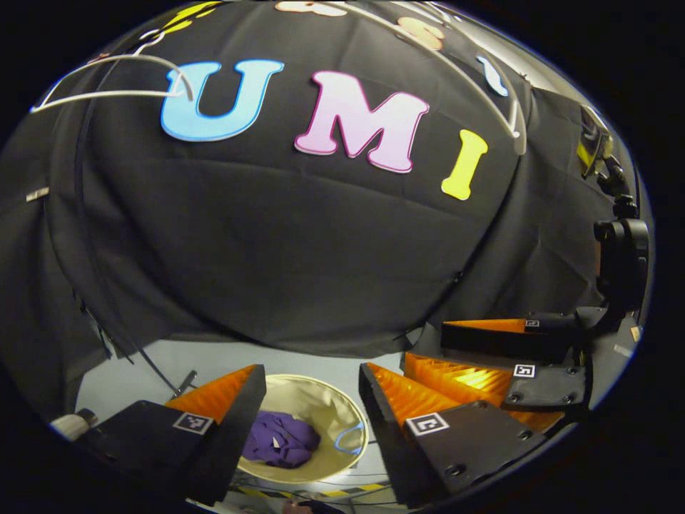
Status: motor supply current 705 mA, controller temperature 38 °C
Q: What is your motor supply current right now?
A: My motor supply current is 705 mA.
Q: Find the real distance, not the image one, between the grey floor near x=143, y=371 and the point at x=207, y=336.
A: roughly 375 mm
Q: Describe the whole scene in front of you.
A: A wide fisheye view shows my black and orange gripper fingers above a cream-coloured round container with a purple cloth item inside. Behind it hangs a black curtain decorated with large colourful letters, including a blue U, a pink M and a yellow I. Another black and orange gripper is visible on the right.
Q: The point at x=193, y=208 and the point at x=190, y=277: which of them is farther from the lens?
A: the point at x=190, y=277
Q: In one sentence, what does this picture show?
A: It shows black and orange robot grippers near a cream bin holding purple fabric, in front of a black curtain with colourful letters on it.
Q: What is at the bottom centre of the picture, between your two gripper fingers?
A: It is a round, cream-coloured bin or basket with something inside it.
